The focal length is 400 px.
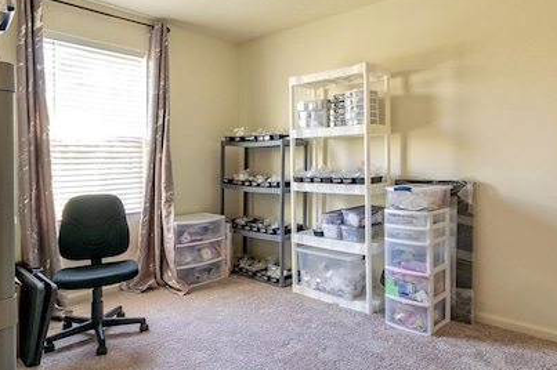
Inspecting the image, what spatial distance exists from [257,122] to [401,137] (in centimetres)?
167

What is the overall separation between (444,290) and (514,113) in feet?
4.24

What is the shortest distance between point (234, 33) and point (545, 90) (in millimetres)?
2837

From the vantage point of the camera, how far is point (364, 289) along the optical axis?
10.6ft

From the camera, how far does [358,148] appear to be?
3486mm

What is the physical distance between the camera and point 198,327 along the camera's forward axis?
2769mm

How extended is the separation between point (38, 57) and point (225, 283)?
2.42 m

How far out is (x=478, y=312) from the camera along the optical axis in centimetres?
285

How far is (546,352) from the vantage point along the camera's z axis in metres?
2.38

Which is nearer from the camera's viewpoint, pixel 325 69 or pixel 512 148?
pixel 512 148

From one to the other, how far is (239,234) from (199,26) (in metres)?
2.09

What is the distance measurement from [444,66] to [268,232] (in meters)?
2.04

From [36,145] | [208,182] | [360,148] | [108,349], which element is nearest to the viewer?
[108,349]

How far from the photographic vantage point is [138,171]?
370 centimetres

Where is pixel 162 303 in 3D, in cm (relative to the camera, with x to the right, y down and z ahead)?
(-93, 95, 325)

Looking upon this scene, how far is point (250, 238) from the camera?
4.27 m

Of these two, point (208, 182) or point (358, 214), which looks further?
point (208, 182)

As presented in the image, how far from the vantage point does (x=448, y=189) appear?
108 inches

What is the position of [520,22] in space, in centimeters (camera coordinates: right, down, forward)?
(160, -108, 256)

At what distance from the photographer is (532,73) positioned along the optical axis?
8.32ft

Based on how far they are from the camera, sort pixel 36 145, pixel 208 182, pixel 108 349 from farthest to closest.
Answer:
pixel 208 182 → pixel 36 145 → pixel 108 349

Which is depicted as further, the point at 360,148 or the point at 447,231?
the point at 360,148

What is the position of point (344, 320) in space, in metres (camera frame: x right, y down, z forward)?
(0.47, 0.96, 2.86)
